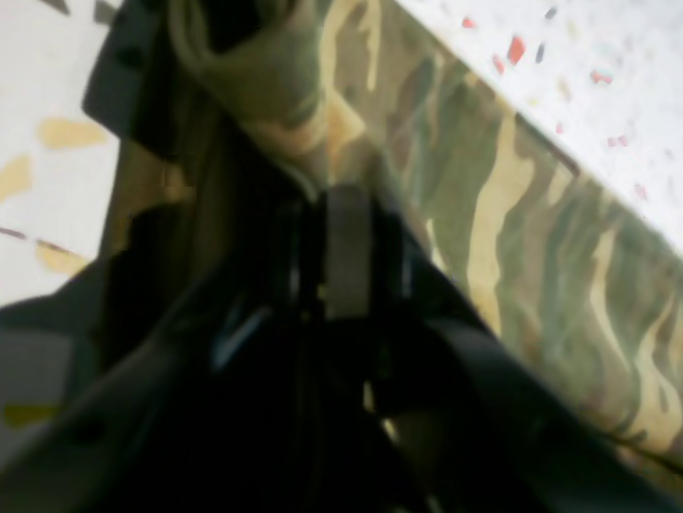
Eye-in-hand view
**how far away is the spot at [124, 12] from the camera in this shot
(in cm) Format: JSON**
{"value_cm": 12.8}

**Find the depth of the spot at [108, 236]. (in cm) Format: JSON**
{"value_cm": 11.3}

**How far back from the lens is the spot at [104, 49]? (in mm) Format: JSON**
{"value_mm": 125}

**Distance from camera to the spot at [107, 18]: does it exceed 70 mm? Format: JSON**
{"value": true}

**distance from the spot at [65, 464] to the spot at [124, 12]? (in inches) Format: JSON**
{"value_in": 4.3}

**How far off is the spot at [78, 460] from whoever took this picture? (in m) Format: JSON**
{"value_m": 0.058}

